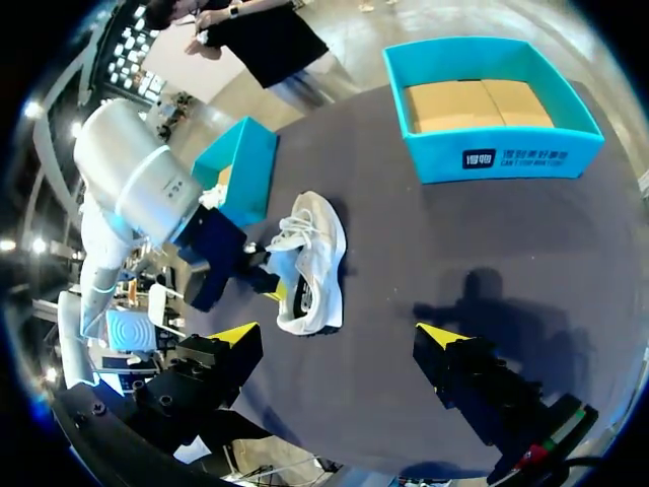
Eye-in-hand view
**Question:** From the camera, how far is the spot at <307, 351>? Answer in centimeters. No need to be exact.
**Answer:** 43 cm.

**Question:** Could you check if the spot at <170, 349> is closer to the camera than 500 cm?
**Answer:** Yes.

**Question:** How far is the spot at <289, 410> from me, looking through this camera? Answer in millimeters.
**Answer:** 422 mm.

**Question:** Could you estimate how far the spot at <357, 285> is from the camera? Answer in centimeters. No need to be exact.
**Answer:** 40 cm.

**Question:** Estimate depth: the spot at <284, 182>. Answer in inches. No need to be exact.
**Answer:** 22 in.

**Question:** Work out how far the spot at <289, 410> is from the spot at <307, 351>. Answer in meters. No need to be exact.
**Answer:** 0.20 m.

